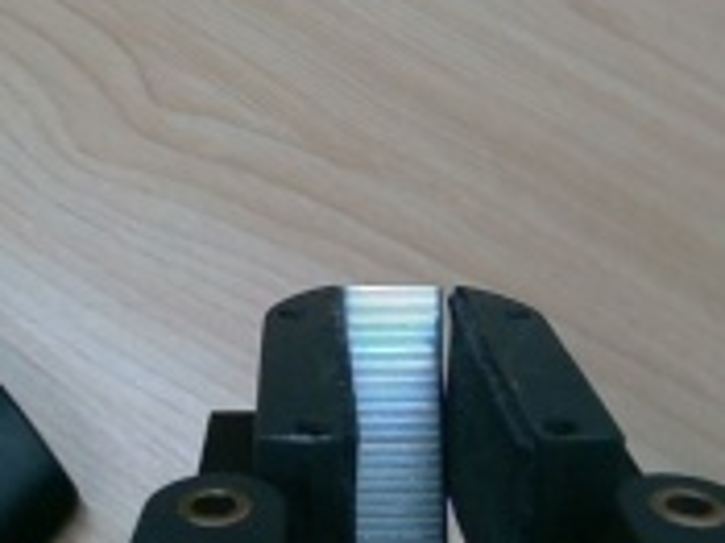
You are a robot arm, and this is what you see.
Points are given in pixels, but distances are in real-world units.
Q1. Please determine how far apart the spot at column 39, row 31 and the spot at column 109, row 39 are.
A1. 2.2 centimetres

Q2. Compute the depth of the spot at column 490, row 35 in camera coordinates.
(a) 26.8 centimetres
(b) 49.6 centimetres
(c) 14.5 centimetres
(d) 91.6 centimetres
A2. a

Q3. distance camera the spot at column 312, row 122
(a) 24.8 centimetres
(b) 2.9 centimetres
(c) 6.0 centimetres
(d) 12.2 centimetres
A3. a

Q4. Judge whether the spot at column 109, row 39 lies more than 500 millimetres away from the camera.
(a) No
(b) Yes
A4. a

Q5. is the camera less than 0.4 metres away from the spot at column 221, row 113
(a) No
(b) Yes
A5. b

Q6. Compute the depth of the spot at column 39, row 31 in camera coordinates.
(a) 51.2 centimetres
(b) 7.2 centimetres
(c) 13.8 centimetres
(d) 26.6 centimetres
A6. d

